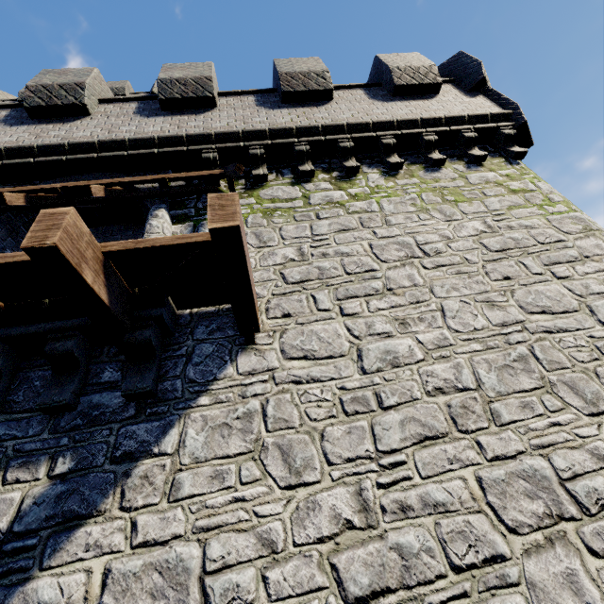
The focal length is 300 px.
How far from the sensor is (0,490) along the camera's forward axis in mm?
2969

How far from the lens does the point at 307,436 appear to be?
3.29 metres

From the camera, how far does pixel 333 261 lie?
495cm

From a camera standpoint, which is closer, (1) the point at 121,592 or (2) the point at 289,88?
(1) the point at 121,592

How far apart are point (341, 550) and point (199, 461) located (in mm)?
1580

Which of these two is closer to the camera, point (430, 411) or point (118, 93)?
point (430, 411)

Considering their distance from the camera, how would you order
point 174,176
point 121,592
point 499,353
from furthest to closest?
point 174,176, point 499,353, point 121,592

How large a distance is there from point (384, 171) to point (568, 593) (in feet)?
22.3

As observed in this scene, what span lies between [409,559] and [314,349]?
223cm

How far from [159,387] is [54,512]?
139 centimetres

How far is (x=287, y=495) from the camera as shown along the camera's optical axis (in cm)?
295

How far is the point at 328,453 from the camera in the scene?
319 centimetres

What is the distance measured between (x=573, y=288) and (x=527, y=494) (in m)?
3.30

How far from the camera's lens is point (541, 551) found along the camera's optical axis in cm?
270

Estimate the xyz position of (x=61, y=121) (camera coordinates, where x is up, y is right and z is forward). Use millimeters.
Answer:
(4248, -5645, 7098)

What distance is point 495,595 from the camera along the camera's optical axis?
8.29 ft

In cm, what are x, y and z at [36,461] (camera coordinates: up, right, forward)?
(-165, -275, 312)

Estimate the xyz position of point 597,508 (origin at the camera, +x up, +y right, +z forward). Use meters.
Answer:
(-1.98, 2.84, 2.90)

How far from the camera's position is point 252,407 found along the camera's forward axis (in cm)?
348

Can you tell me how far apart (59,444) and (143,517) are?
1267mm

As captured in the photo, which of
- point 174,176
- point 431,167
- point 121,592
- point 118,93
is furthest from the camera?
point 118,93

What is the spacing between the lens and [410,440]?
10.7ft

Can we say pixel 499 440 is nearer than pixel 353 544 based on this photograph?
No
